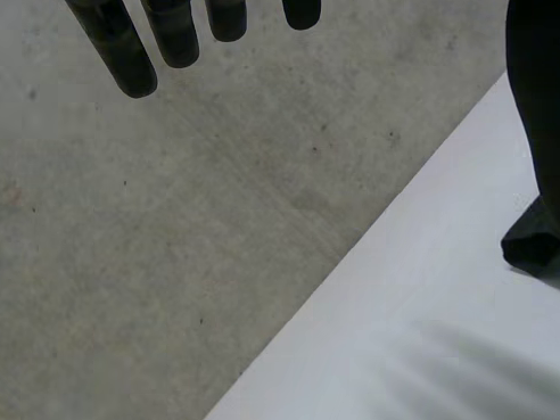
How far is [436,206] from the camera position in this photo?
55.1cm

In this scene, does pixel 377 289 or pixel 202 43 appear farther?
pixel 202 43

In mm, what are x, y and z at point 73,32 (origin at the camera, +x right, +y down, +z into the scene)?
(-291, -252, 645)

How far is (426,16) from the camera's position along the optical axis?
2.460ft

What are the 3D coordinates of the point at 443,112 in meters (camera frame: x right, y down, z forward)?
(0.284, -0.170, 0.753)

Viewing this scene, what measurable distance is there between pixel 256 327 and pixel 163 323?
5.34 inches

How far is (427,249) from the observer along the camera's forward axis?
0.484 meters

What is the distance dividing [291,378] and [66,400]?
0.334 meters

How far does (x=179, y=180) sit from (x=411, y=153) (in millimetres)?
380

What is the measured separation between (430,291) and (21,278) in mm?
536

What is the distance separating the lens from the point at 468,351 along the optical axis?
1.029 ft

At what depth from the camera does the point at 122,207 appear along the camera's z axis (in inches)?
25.75

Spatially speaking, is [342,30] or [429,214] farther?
[342,30]

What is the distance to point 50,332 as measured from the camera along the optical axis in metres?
0.635

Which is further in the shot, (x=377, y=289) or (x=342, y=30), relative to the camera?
(x=342, y=30)

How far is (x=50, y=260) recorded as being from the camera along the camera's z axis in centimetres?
63.6

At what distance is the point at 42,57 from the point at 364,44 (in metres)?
0.483

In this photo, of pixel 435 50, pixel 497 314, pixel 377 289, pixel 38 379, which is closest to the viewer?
pixel 497 314

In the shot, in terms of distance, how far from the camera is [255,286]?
0.688m

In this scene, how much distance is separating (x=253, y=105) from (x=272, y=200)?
151 millimetres

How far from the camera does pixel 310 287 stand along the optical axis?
0.703 meters

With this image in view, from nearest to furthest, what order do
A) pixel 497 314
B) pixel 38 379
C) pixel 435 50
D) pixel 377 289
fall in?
pixel 497 314 → pixel 377 289 → pixel 38 379 → pixel 435 50

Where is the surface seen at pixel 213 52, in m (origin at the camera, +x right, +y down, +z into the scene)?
(-0.100, -0.239, 0.681)
